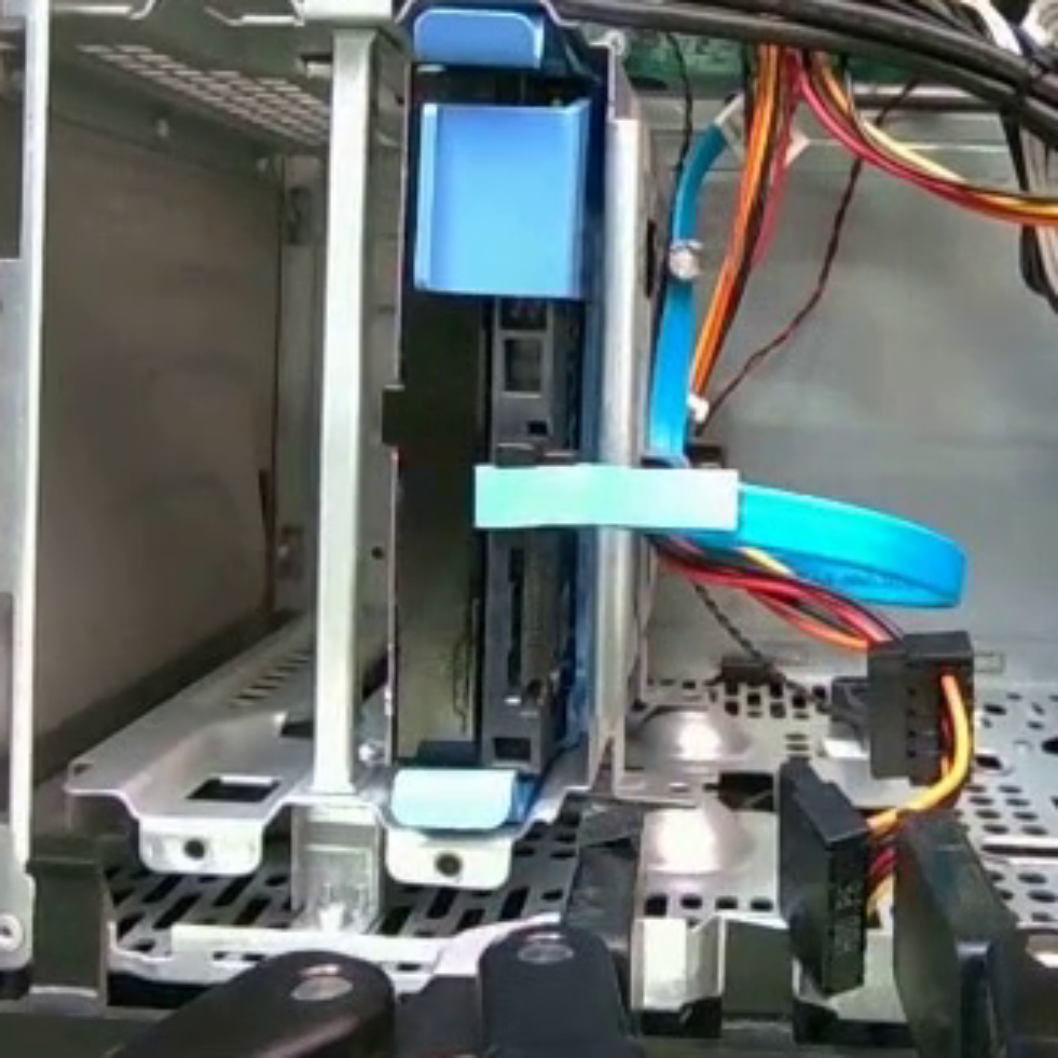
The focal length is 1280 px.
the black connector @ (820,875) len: 26 millimeters
